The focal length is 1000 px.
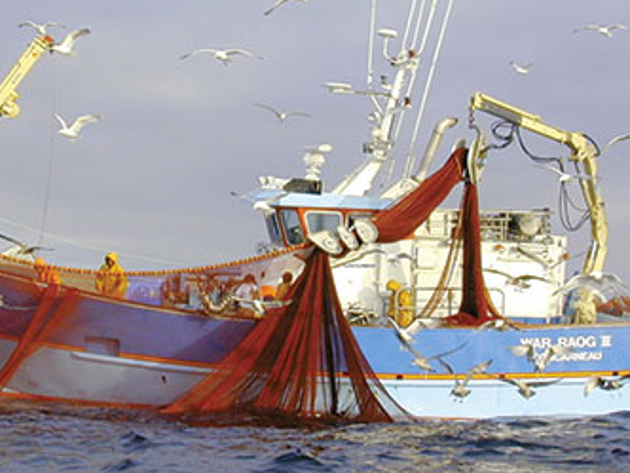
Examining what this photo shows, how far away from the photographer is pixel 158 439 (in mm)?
13682

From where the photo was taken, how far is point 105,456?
484 inches

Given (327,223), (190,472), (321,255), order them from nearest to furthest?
(190,472) < (321,255) < (327,223)

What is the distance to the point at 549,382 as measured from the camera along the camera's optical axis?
1810 centimetres

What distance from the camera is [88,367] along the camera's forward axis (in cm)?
1688

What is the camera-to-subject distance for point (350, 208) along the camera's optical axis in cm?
1884

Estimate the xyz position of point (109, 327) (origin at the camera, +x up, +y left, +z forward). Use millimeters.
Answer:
(-1535, 3466, 16711)

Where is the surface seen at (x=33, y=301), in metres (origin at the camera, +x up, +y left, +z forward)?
(-1.06, 4.59, 16.10)

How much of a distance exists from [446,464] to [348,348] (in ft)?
10.1

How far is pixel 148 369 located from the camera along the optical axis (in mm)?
16825

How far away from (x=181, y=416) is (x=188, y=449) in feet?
7.86

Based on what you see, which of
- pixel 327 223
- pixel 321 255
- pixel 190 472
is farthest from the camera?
pixel 327 223

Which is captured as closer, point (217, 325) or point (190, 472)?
point (190, 472)

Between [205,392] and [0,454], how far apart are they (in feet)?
13.5

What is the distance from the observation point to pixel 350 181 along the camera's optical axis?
2004 cm

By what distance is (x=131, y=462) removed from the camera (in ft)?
39.2

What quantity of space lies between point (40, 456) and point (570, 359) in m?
10.1

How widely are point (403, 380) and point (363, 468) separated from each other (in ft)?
16.4

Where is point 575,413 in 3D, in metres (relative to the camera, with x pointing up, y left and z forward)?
(-3.18, -4.70, 18.57)

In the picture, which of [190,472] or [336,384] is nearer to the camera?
[190,472]

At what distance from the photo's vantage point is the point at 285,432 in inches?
585

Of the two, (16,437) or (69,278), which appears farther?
(69,278)

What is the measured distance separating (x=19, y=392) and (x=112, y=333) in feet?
6.14
